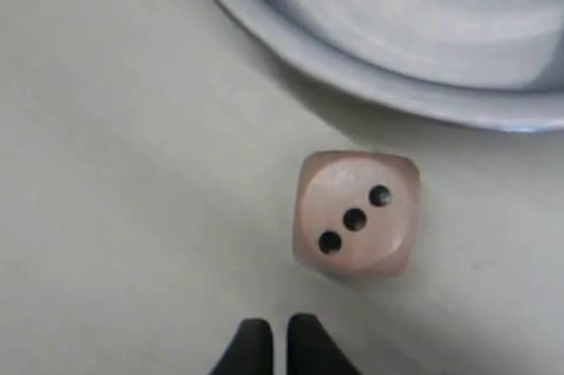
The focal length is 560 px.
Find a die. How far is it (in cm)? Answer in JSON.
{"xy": [356, 202], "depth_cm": 13.6}
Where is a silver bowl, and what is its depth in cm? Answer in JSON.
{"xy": [518, 55], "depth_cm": 15.2}
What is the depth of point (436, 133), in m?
0.159
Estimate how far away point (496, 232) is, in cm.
15.6
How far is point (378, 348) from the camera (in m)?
0.162
